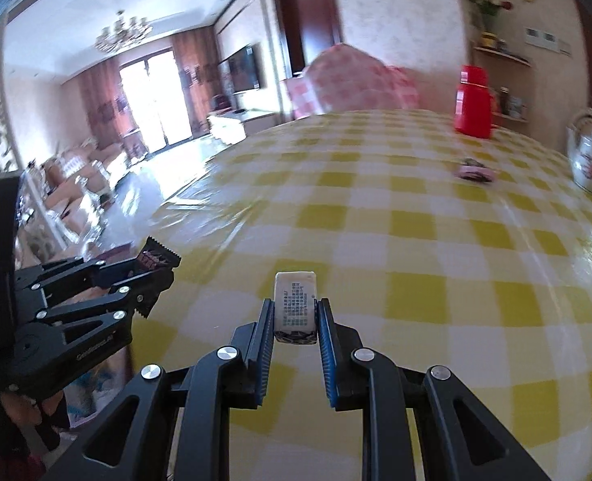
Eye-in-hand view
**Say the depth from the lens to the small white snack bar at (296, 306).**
~11.9 centimeters

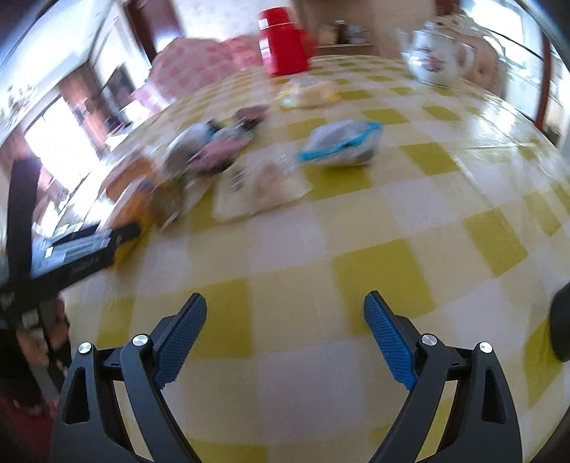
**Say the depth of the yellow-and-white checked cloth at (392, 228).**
~14.9 centimeters

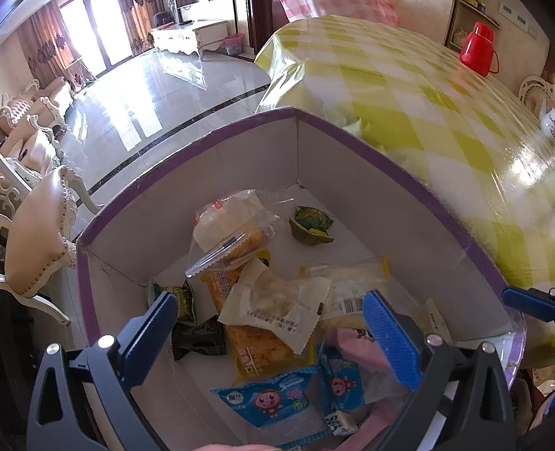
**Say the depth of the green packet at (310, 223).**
~23.8 centimeters

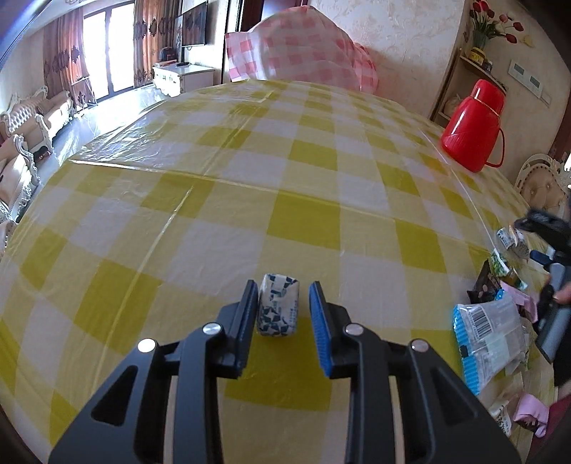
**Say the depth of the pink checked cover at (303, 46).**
~71.5 centimeters

